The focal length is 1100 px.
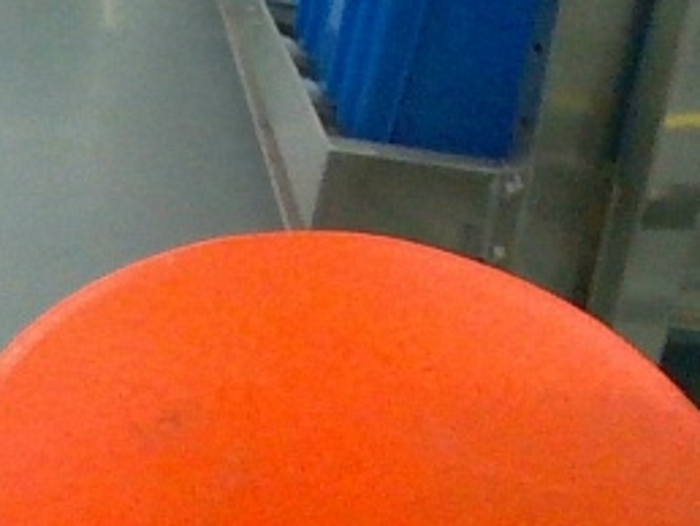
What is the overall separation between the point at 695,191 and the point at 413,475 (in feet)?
2.311

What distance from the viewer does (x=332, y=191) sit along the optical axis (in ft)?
2.665

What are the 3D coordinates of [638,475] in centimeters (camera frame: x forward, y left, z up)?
(6.6, -1.7, -1.3)

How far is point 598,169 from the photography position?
2.542ft

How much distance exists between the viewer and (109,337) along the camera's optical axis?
0.065 meters

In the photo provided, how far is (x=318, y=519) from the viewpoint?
6.2cm

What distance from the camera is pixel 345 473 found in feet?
0.208

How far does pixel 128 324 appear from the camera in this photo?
0.065 m

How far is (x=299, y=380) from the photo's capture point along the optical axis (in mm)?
64

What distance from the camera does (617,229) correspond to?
769 millimetres

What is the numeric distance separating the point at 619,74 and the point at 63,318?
0.715 m

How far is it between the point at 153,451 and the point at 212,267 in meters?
0.013

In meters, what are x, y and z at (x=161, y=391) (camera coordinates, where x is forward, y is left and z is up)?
(0.063, 0.011, -0.008)

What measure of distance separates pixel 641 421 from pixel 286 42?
104.2 centimetres

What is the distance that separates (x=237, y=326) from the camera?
0.215 ft

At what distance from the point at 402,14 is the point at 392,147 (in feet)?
0.311

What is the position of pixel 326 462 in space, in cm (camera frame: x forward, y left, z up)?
(6.3, 0.1, -1.2)
